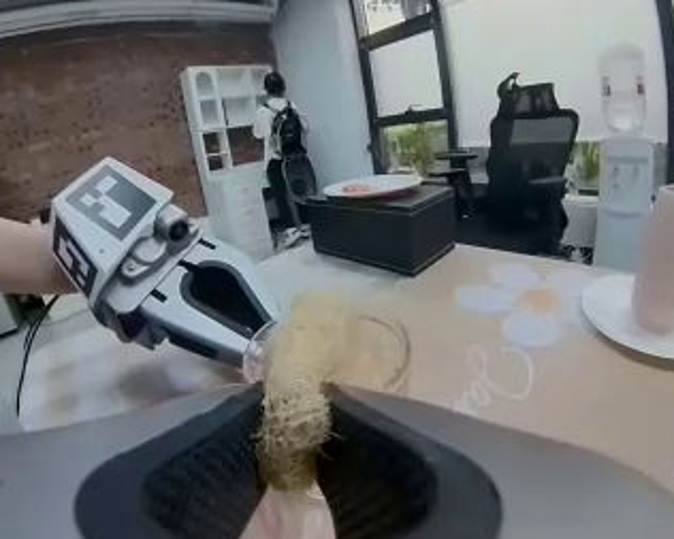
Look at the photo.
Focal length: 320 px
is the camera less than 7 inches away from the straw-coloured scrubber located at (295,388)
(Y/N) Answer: Y
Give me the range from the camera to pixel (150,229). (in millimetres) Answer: ~215 millimetres
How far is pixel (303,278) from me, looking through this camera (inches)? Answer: ~18.5 inches
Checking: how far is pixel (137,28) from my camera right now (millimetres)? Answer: ~2215 millimetres
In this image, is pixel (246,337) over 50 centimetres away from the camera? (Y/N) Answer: N
